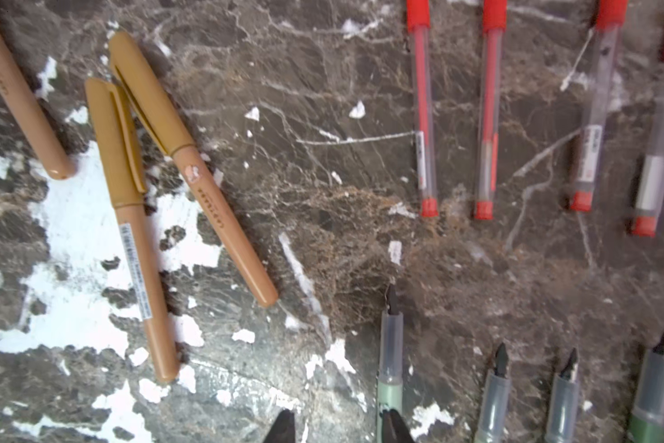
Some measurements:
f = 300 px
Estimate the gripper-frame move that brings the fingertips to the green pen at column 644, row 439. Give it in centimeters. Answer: 14.8 cm right, then 6.2 cm down, then 2.7 cm forward
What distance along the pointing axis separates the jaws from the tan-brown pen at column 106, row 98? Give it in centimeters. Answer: 8.8 cm
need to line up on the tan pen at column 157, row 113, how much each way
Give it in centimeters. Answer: 8.4 cm left, then 6.9 cm up
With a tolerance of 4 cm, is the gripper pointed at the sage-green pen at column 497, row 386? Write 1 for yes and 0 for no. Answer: 0
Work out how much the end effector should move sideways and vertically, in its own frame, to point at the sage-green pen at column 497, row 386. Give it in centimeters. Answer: 7.7 cm right, then 4.1 cm down
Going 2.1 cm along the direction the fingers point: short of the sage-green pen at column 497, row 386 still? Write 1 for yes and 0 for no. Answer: 1
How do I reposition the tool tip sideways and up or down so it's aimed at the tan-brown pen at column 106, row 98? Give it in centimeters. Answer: 10.8 cm left, then 7.5 cm up
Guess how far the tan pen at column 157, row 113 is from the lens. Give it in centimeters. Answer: 14.1 cm
